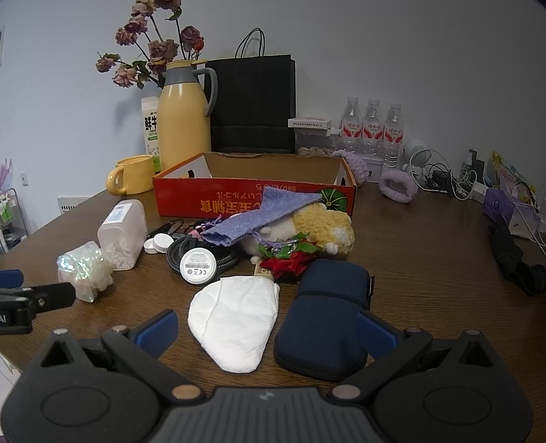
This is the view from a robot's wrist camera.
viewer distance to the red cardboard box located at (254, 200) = 41.6 centimetres
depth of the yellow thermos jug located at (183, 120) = 60.2 centimetres
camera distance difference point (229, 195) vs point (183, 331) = 19.7 centimetres
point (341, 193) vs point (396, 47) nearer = point (341, 193)
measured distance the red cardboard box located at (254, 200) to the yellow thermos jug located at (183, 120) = 33.9 centimetres
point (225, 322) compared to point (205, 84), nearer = point (225, 322)
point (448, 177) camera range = 67.5 centimetres
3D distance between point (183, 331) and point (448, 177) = 78.7 centimetres
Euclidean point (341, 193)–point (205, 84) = 56.7 centimetres
